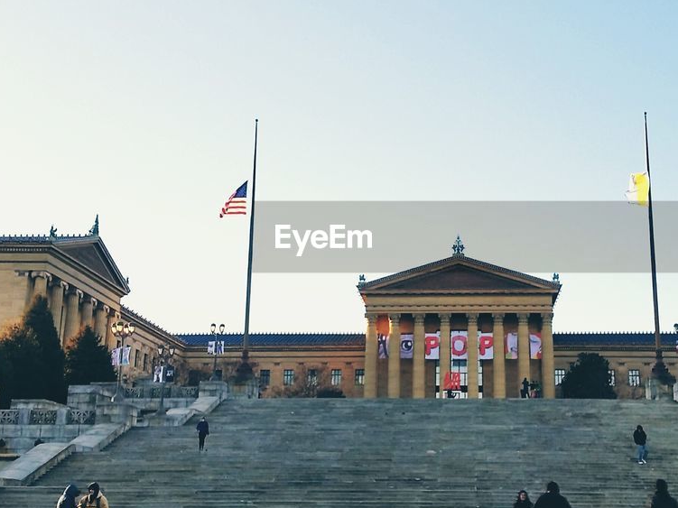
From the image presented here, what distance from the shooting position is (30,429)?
4196 cm

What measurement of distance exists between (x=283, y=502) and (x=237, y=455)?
6885mm

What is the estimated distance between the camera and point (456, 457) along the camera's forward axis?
114 ft

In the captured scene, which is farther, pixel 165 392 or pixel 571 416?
pixel 165 392

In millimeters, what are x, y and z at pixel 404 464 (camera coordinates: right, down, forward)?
(2271, 7203, 33846)

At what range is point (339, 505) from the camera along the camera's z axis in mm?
28444

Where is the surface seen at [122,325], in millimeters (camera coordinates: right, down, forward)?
(-10122, 3342, 47511)

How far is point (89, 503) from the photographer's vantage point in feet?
57.1

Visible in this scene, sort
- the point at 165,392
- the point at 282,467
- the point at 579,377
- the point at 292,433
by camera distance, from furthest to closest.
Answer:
the point at 579,377 > the point at 165,392 > the point at 292,433 > the point at 282,467

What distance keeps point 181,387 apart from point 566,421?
19.9 metres

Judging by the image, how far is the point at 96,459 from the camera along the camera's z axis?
34834mm

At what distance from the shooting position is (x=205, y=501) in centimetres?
2929

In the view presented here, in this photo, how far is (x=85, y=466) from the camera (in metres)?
34.0

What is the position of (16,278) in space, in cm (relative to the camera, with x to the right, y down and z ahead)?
(-2437, 183, 7748)

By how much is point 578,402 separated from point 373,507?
65.8 ft

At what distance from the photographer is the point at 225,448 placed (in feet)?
121

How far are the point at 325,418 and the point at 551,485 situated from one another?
28.0m

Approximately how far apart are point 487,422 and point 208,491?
1563 cm

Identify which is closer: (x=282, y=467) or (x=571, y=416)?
(x=282, y=467)

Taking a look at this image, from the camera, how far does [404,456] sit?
116 feet

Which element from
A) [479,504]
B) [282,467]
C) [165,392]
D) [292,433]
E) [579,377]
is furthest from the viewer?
[579,377]

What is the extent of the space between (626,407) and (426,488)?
16.9 metres

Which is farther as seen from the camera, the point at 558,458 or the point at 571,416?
the point at 571,416
